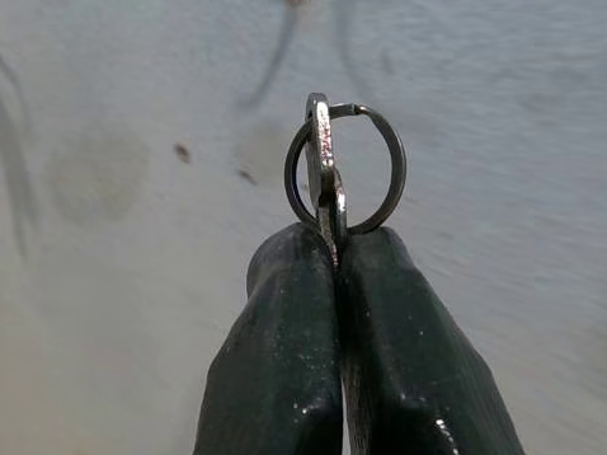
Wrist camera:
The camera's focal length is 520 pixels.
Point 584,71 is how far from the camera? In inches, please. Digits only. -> 5.6
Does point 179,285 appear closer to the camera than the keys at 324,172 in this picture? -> no
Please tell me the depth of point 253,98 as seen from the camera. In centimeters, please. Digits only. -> 20.1
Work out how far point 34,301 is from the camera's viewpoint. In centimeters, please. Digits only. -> 31.3
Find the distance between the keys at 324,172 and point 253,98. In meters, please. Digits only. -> 0.119
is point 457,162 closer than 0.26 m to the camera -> yes
